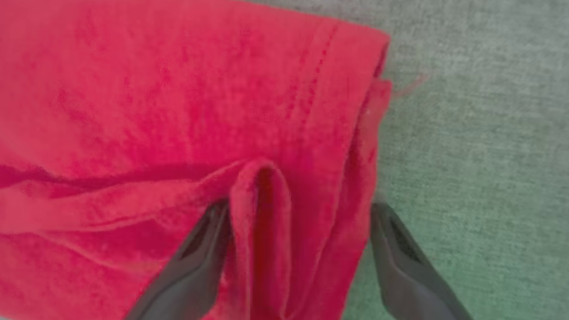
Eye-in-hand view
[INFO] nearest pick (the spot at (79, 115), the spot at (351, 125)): spot at (351, 125)
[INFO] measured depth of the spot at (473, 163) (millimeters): 95
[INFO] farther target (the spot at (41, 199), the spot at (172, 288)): spot at (41, 199)
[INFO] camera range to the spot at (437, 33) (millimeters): 93
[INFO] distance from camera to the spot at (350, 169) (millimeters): 94
